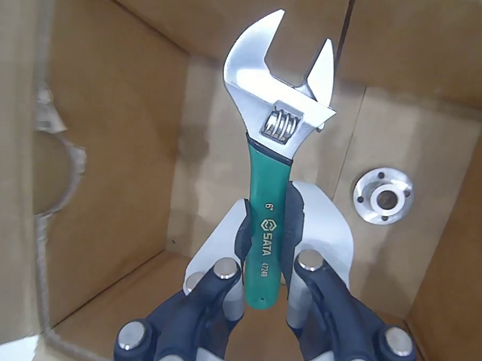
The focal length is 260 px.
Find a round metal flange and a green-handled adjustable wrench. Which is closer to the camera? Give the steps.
Round metal flange: at (385, 192), depth ~ 23.2 cm
Green-handled adjustable wrench: at (279, 114), depth ~ 10.7 cm
Depths: 10.7 < 23.2
Answer: green-handled adjustable wrench
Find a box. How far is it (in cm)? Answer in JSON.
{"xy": [96, 157], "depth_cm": 17.4}
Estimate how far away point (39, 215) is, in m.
0.145
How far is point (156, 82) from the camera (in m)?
0.215
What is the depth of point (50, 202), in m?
0.149
